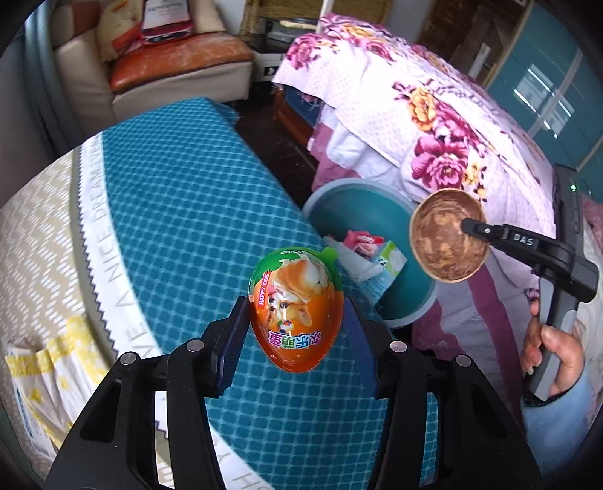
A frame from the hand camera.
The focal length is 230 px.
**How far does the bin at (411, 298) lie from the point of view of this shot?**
341 mm

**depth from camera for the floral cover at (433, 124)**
324 mm

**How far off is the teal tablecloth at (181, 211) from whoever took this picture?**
218 mm

